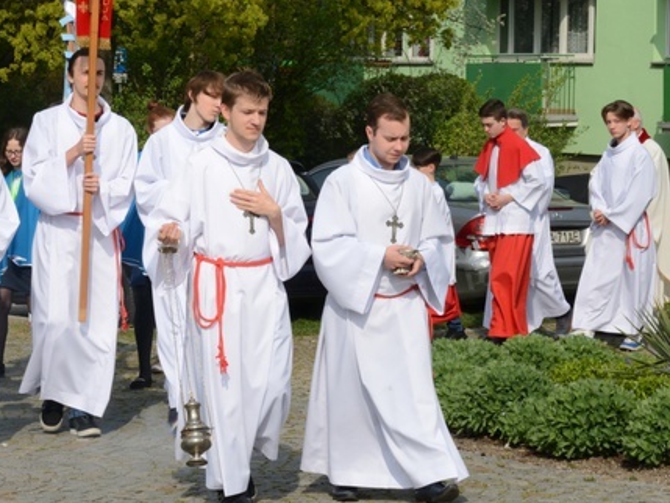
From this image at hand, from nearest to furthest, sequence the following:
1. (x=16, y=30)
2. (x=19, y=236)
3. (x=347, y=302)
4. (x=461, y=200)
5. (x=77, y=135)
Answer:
1. (x=347, y=302)
2. (x=77, y=135)
3. (x=19, y=236)
4. (x=461, y=200)
5. (x=16, y=30)

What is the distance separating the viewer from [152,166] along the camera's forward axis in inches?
429

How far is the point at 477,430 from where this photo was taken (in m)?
10.1

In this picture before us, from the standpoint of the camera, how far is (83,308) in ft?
33.7

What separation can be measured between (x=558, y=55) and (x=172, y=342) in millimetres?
26469

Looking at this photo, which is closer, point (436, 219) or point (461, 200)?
point (436, 219)

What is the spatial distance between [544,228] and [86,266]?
18.0 ft

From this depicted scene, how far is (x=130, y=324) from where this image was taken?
52.4 ft

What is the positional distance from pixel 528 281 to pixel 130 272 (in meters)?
3.45

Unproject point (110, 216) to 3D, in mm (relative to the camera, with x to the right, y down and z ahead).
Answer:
(-1328, -209, 10541)

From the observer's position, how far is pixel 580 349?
37.5 ft

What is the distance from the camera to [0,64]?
33.4m

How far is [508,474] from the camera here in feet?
29.8

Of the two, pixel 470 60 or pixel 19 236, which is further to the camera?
pixel 470 60

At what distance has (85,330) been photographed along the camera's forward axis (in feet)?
34.1

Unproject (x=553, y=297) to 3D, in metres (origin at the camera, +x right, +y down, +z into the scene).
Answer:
(1.82, 0.38, 14.66)

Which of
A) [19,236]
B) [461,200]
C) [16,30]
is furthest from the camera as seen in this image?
[16,30]

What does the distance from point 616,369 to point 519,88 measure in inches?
848

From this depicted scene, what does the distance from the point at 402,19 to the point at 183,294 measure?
21842 millimetres

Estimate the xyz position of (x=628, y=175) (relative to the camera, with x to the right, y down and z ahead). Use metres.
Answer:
(2.44, -0.63, 14.59)

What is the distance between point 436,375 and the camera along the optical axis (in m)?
10.8

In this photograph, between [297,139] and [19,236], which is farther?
[297,139]

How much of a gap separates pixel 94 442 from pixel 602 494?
3.11 metres
